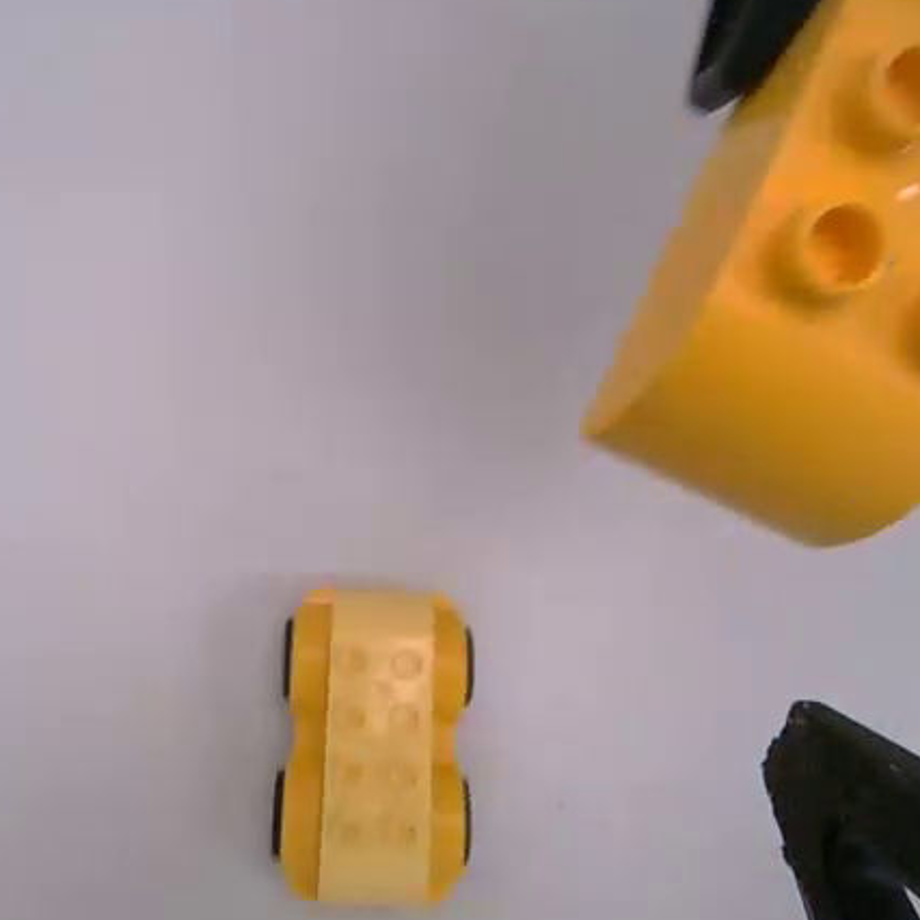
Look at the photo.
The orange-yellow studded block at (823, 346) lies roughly 6.4 centimetres from the fingertips.
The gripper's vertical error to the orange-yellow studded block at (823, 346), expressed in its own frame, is 4.6 centimetres up.
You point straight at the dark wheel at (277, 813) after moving 2.5 centimetres to the left and 14.7 centimetres down.
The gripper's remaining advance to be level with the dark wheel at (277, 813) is 11.5 centimetres.
